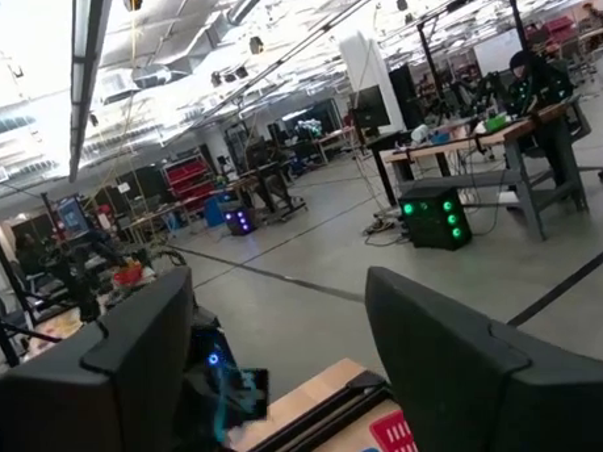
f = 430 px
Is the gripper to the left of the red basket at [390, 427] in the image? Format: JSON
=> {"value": true}
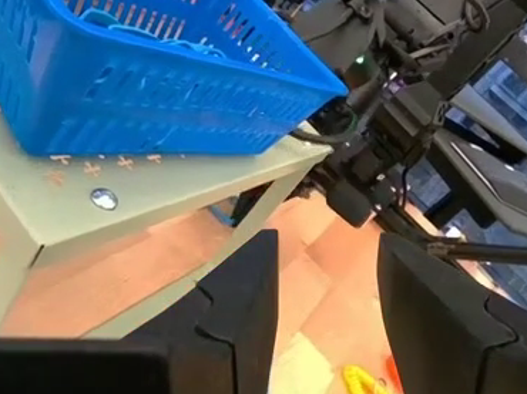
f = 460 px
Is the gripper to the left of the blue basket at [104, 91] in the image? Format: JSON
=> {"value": false}
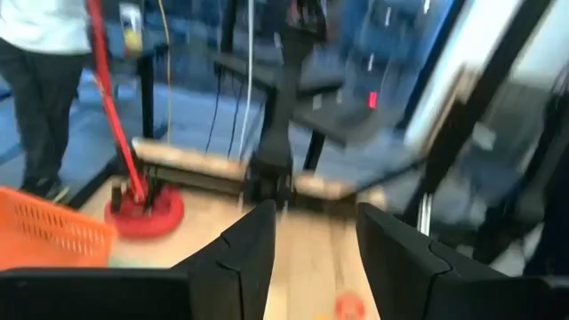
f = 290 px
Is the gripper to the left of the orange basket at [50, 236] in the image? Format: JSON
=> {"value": false}
